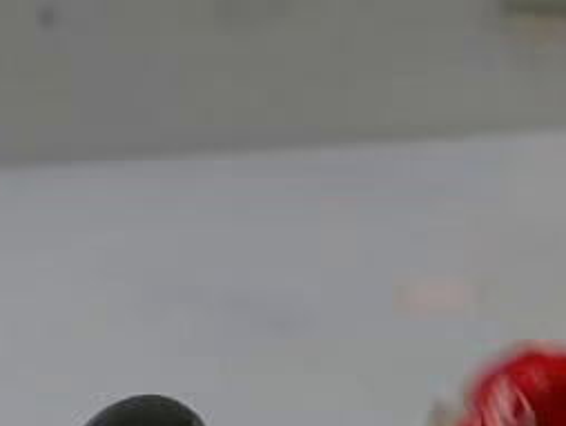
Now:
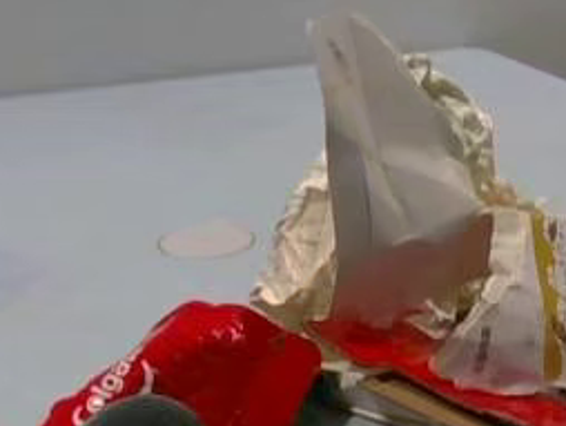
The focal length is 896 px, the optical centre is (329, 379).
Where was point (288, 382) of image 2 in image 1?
out of view
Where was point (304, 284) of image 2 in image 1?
out of view
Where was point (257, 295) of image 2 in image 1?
out of view
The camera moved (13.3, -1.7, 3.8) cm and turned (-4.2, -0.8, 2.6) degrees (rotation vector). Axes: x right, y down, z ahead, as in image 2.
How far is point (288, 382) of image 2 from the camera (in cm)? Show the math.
Same point in image 1: out of view, so can't triangulate
Depth by eye ≈ 29.6 cm
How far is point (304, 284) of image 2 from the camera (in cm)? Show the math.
Same point in image 1: out of view, so can't triangulate
Depth by eye ≈ 29.1 cm
